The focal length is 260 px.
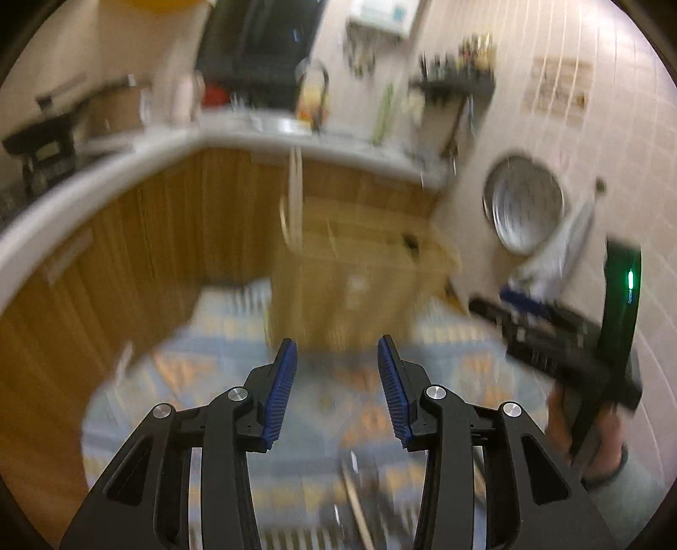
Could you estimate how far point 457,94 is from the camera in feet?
2.798

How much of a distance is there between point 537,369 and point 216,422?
0.186 m

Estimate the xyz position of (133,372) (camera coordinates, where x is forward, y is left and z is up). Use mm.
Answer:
(200, 217, -97)

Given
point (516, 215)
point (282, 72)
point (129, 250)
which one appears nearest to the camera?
point (129, 250)

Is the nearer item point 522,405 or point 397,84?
point 522,405

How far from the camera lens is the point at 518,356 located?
0.470 ft

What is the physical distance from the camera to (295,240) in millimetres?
202

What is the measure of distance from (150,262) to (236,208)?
49.1 centimetres

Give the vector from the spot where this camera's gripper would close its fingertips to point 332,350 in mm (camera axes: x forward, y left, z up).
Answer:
(168, 6, -46)

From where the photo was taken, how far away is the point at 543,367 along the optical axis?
0.422 ft

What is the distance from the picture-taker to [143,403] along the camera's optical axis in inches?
7.16

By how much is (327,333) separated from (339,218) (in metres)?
0.123

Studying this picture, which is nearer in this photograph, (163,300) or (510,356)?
(510,356)

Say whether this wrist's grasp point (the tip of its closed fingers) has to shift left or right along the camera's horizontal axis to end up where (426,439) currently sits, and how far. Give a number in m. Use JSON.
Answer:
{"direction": "right", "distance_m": 0.026}

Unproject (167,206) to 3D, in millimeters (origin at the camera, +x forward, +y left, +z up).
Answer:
(662, 531, 232)

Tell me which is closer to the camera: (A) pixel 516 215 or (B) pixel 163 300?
(A) pixel 516 215

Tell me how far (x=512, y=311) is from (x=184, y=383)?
1.150 ft

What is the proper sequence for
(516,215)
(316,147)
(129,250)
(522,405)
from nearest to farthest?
(522,405), (129,250), (516,215), (316,147)

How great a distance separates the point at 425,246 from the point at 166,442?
306 millimetres

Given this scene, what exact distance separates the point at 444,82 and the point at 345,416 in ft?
3.700

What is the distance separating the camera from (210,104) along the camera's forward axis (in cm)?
112.5

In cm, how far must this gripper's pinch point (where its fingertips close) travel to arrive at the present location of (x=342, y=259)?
9.8

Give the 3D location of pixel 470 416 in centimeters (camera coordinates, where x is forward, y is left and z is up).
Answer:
(6.6, -4.2, -4.3)

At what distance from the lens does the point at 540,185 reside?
21.33 inches

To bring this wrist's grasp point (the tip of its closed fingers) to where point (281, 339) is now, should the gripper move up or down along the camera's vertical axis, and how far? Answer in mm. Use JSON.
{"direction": "down", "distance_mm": 29}

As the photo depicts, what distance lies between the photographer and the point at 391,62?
1.085 meters

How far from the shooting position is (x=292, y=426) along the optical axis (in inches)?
8.78
